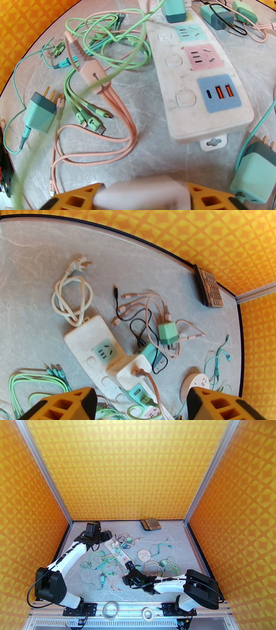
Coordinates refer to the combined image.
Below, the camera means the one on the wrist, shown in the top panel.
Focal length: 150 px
Should the hand be moved left or right to match up with the teal plug located at [174, 8]?
Answer: Right.
would 1.9 inches of forward travel leave the gripper short of the teal plug located at [174, 8]
Reply YES or NO.
Answer: YES.
